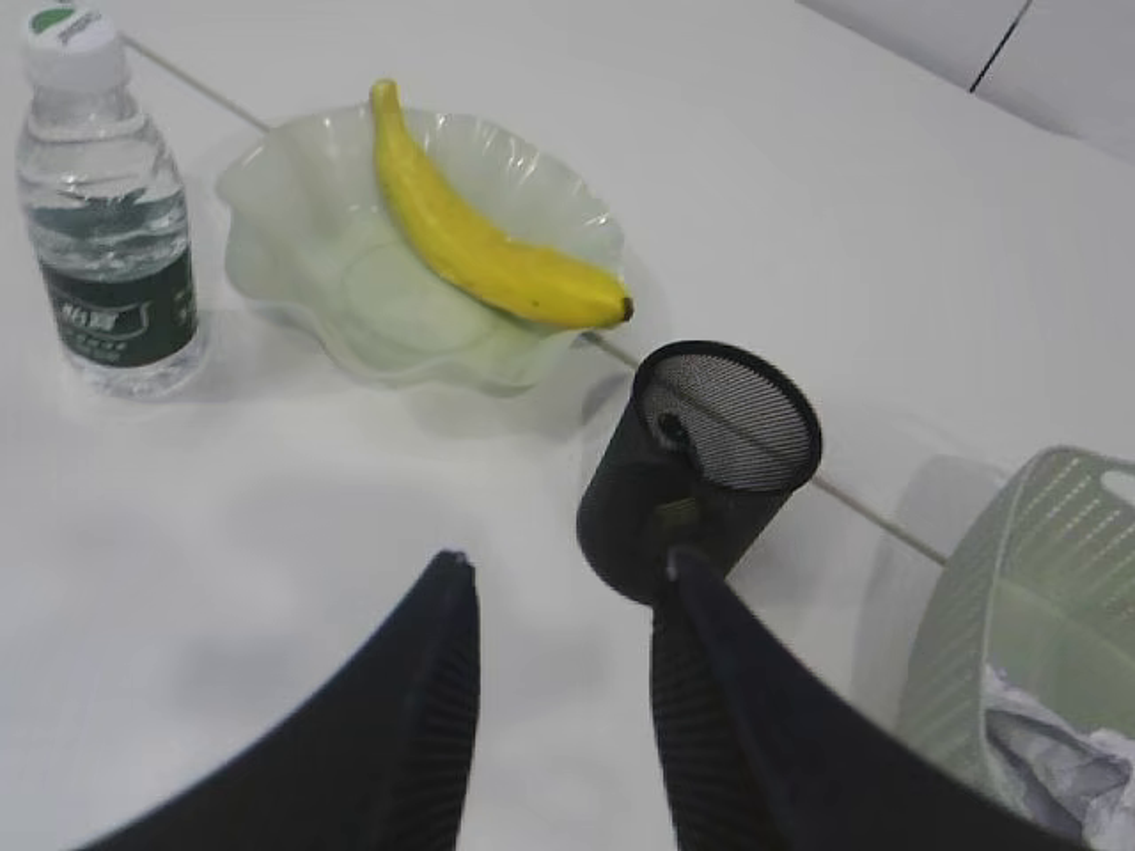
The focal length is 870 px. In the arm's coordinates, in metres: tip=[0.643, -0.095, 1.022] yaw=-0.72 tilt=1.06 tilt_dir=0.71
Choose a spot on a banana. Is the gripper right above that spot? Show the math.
Banana: pixel (481, 233)
Spot straight below the gripper: below the image
Gap right in the image ≈ 0.020 m
Gap up in the image ≈ 0.315 m
Image right, in the arm's axes = (cos(yaw), sin(yaw)) = (cos(-0.72), sin(-0.72)) = (0.752, -0.659)
Image up, in the arm's axes = (-sin(yaw), cos(yaw)) = (0.659, 0.752)
Move = gap right * image right + gap up * image up = 0.020 * (0.752, -0.659) + 0.315 * (0.659, 0.752) = (0.223, 0.224) m
Target = tip + move = (0.643, -0.095) + (0.223, 0.224) = (0.866, 0.129) m
Distance to move = sqrt(0.223^2 + 0.224^2) = 0.316 m
Lined up (within 0.02 m)? 0.316 >= 0.02, so no
